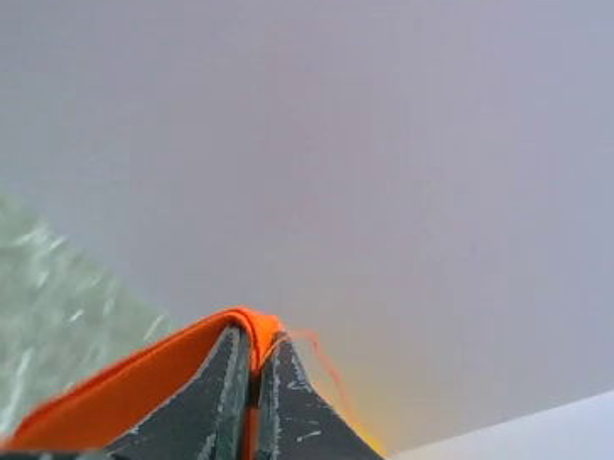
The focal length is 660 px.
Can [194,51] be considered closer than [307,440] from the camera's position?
No

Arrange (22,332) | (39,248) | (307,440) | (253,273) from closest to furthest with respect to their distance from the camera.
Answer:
(307,440) < (22,332) < (39,248) < (253,273)

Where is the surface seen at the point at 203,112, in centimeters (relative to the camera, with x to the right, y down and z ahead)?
(-10.9, -12.4, 70.0)

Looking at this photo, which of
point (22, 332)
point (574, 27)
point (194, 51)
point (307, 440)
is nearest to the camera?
point (307, 440)

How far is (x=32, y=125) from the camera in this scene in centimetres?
72.3

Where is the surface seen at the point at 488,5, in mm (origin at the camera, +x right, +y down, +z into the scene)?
(162, -200, 605)

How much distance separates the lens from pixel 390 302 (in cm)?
87.8

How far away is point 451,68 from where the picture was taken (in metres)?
0.648

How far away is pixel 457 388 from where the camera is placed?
0.995 m

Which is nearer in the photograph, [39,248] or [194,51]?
[194,51]

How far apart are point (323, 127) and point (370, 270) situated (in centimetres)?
22.0

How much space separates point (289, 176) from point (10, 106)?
0.310 m

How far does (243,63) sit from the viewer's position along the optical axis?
2.163 ft

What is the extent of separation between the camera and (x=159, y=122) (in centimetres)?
71.1

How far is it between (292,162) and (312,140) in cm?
3.7

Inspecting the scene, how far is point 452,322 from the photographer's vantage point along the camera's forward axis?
0.898 meters

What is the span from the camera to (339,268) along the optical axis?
0.843 metres

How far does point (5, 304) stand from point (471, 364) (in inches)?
24.77

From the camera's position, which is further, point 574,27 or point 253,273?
point 253,273

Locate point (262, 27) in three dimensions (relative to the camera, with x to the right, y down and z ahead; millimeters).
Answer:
(-43, -191, 634)

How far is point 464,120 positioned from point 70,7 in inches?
15.87

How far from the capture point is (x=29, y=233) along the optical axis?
0.779m

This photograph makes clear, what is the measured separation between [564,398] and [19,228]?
80.4 centimetres
